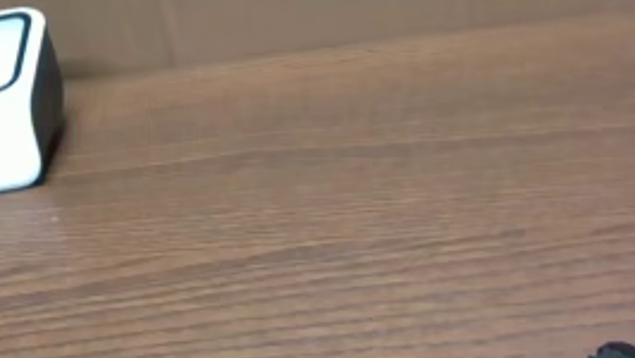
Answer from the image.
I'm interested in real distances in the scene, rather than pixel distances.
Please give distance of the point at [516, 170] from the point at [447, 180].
37 millimeters.
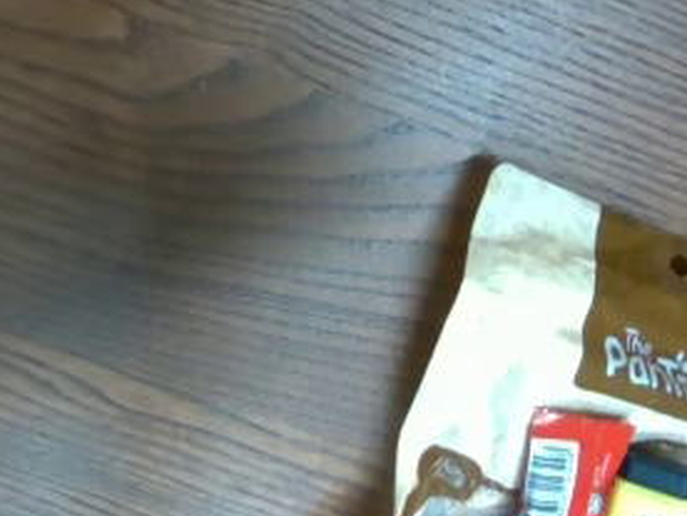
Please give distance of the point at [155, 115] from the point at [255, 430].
122 millimeters.
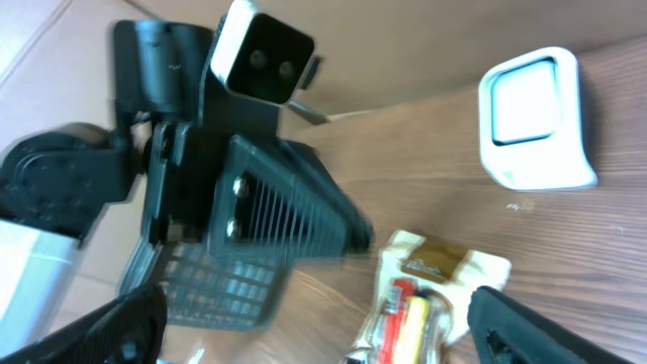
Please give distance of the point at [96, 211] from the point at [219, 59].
130 millimeters.
